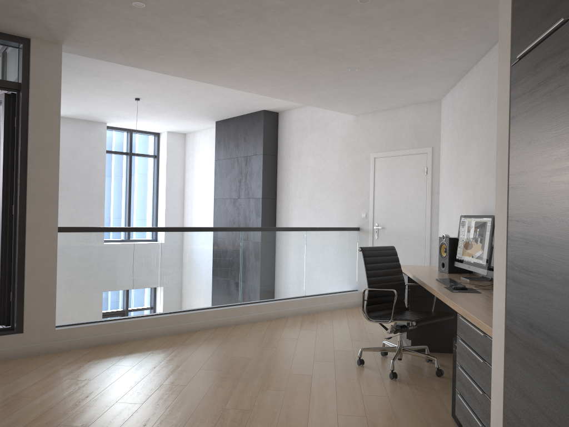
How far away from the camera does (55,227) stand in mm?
4309

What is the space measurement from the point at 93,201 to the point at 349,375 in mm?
7313

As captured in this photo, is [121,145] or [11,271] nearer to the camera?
[11,271]

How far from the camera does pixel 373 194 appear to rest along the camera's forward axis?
680cm

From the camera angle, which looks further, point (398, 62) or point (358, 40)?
point (398, 62)

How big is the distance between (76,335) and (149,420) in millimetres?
1831

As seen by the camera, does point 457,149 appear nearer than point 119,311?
No

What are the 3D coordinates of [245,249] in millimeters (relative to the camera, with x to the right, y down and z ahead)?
(-456, 424, 5736)

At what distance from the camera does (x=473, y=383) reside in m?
2.48

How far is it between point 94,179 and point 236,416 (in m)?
7.68

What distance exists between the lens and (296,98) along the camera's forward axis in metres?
6.13

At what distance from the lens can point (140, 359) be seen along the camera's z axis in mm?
4173

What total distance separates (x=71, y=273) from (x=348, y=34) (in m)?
3.20

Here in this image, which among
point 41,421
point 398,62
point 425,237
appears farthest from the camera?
point 425,237

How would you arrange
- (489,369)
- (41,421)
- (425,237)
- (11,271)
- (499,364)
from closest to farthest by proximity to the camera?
(499,364), (489,369), (41,421), (11,271), (425,237)

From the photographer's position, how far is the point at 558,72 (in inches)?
65.2

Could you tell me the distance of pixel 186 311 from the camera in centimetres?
524

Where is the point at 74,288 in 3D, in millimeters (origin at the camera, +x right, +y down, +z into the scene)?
(-1924, 689, 4507)

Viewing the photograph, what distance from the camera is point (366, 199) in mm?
6898

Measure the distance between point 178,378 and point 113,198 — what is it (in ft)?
24.2

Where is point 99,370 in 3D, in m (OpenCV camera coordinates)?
(-1.46, 1.23, 3.87)

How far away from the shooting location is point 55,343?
4.31m

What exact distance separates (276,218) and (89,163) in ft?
13.1
